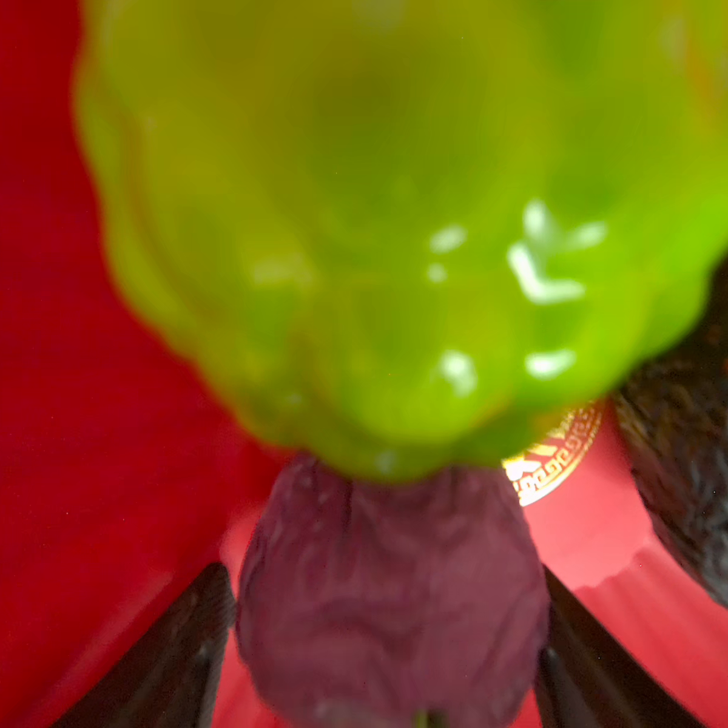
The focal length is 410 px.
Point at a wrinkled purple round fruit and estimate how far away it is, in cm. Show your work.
Position in the image: (393, 597)
Edge pixels: (240, 586), (548, 609)
Size in pixels = √((548 − 240)² + (609 − 586)²) = 309 px
Real size ≈ 5.6 cm
Depth = focal length × real size / size in pixels = 410 × 5.6 / 309 = 7.4 cm
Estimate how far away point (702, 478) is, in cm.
7.9
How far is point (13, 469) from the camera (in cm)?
6.9
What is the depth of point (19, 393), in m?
0.07
